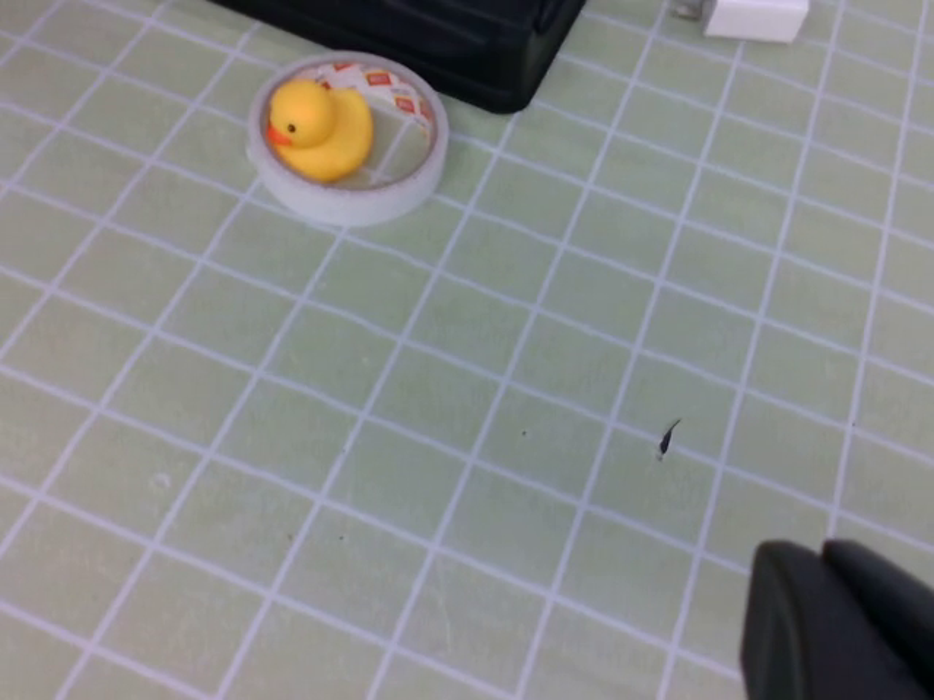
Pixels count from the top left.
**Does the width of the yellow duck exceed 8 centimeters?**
no

